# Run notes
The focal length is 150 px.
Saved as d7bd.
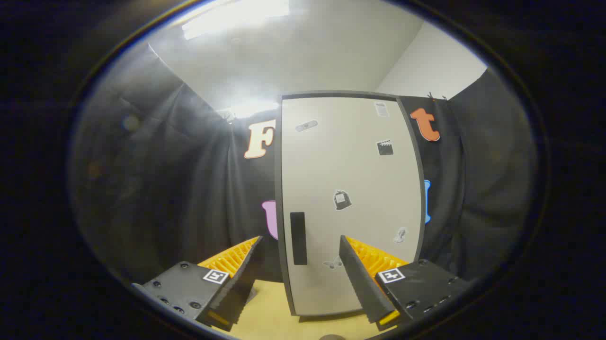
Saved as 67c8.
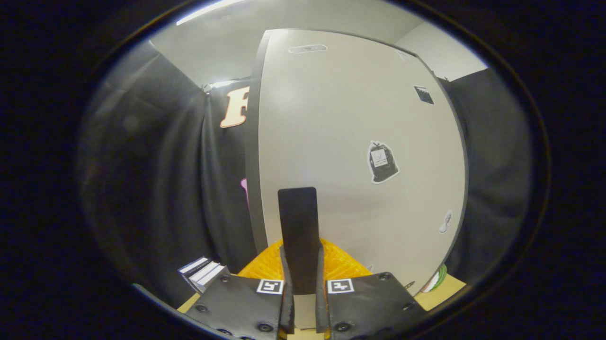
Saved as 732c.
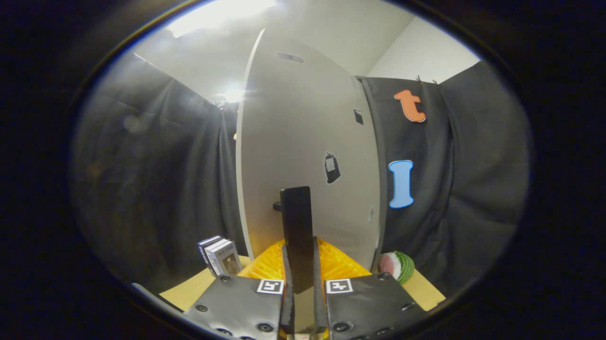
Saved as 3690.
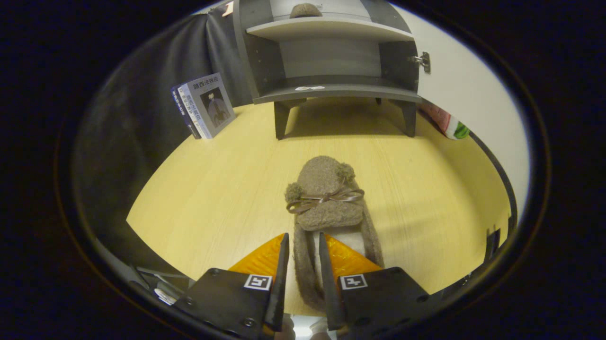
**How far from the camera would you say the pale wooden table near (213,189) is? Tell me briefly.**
The depth is 0.275 m.

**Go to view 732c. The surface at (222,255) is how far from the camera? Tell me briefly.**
It's roughly 0.519 m from the lens.

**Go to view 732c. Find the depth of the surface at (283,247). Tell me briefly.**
Roughly 0.118 m from the viewpoint.

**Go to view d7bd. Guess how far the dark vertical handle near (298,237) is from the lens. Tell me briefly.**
I'd say 0.304 m.

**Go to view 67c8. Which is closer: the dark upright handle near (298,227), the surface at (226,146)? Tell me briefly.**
The dark upright handle near (298,227) is closer.

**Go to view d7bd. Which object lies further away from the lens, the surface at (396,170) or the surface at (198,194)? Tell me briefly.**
I'd go with the surface at (198,194).

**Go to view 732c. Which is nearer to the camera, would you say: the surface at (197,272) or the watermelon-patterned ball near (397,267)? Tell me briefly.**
The watermelon-patterned ball near (397,267) is nearer.

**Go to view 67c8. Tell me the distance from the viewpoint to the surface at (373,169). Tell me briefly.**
I'd say 0.149 m.

